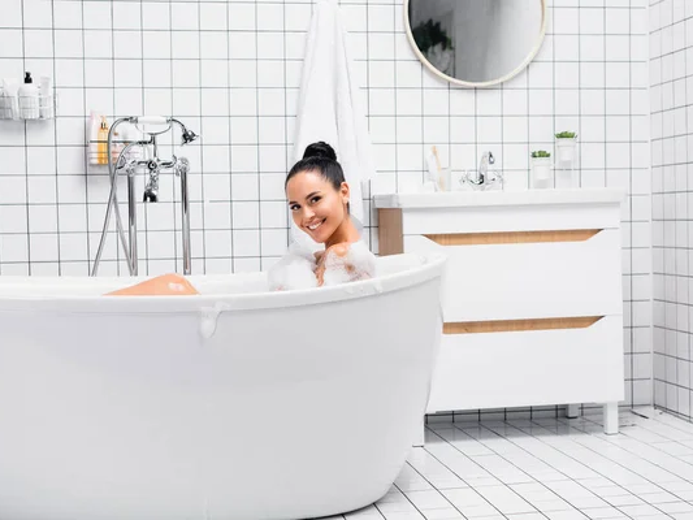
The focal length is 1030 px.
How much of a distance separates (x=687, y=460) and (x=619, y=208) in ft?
2.78

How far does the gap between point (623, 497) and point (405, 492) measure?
575mm

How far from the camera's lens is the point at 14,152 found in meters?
3.59

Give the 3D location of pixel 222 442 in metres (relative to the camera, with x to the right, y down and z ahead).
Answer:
(-0.28, 0.42, 2.37)

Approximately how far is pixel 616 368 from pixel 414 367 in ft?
3.86

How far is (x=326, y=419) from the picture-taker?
95.7 inches

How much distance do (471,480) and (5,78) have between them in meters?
2.06

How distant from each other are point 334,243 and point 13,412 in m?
0.95

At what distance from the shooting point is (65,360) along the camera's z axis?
229 centimetres

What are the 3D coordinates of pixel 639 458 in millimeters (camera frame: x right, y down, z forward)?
(897, 608, 3159)

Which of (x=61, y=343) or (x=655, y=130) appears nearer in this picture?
(x=61, y=343)

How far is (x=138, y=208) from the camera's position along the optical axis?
145 inches

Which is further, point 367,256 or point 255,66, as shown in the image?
point 255,66

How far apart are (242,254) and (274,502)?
142 cm

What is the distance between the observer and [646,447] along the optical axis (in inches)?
130

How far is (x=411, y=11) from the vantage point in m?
3.77

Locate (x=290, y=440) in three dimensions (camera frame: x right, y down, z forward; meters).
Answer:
(-0.13, 0.42, 2.41)

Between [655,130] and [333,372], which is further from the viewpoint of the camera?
[655,130]

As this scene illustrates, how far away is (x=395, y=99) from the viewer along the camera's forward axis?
12.5 ft

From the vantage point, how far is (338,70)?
3.66 m

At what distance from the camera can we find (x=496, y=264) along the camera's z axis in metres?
3.39
